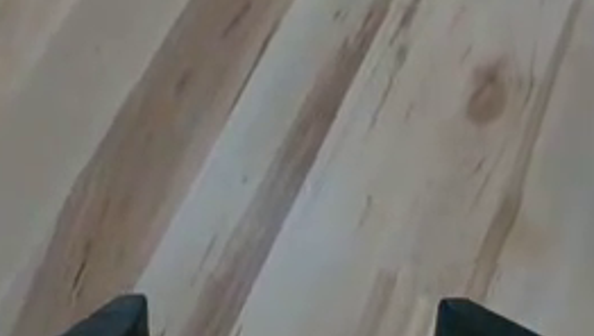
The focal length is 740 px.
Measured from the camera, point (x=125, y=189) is 12 inches away.
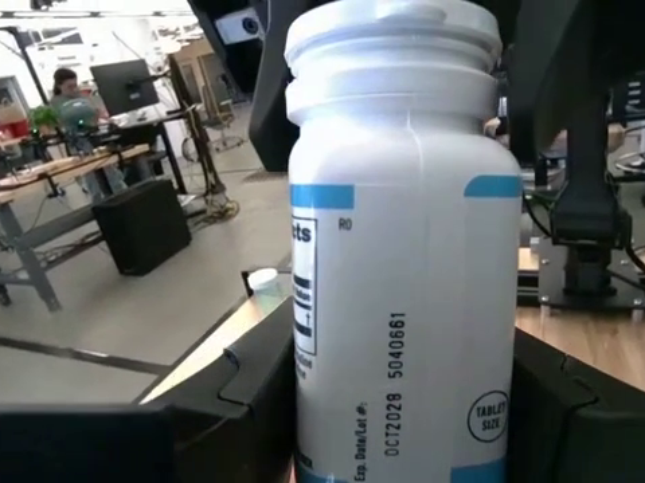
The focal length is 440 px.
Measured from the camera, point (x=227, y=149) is 243 inches away.
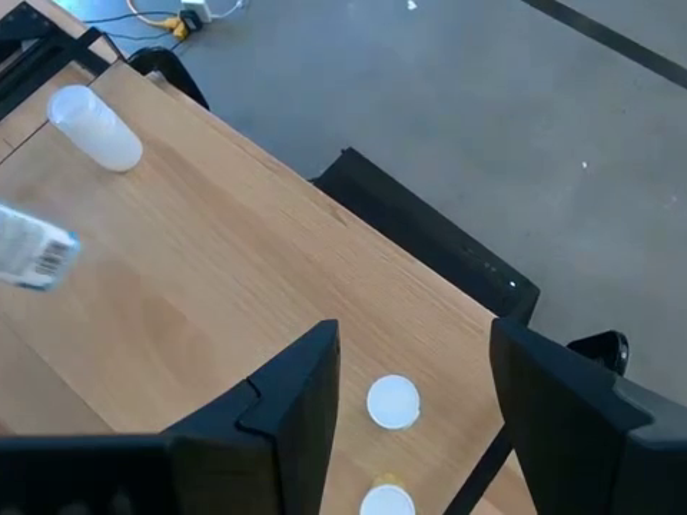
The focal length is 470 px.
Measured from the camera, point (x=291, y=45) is 63 inches away.
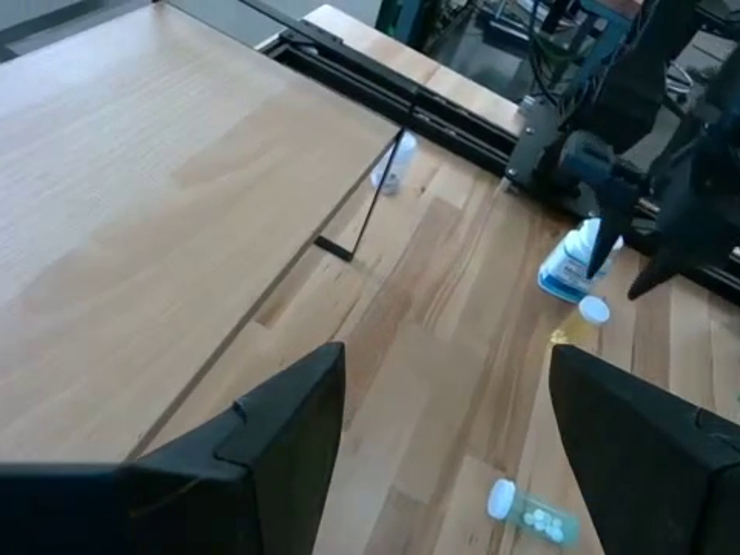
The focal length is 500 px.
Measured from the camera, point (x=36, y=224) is 9 inches away.
